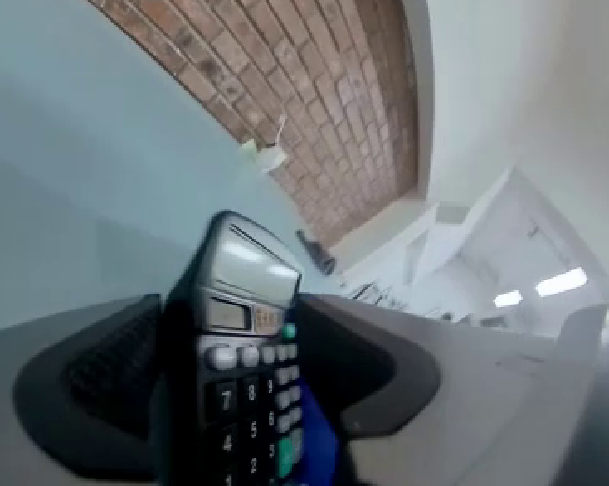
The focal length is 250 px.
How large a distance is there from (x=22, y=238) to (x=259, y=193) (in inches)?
20.70

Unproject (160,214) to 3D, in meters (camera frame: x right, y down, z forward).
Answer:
(-0.120, -0.020, 0.187)

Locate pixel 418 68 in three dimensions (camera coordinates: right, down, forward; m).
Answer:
(0.456, -0.589, 0.777)

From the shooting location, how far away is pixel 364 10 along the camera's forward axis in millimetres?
560

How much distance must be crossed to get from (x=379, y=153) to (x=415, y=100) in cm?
30.3

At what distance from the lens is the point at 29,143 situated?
0.082 metres

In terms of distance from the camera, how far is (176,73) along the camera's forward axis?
0.450 meters

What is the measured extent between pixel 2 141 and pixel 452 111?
4.316ft

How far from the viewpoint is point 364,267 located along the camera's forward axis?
76.71 inches

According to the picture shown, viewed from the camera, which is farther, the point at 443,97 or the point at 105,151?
the point at 443,97

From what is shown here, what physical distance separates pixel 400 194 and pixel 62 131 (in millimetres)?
1902

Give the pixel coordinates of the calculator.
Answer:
(239, 403)

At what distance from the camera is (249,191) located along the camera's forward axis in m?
0.505

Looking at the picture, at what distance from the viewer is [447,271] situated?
427.6 cm

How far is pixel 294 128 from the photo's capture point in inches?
31.68

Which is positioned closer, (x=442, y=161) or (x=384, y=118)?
(x=384, y=118)

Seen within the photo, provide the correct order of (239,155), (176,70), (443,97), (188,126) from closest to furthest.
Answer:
(188,126) → (176,70) → (239,155) → (443,97)

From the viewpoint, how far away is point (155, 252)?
0.529ft
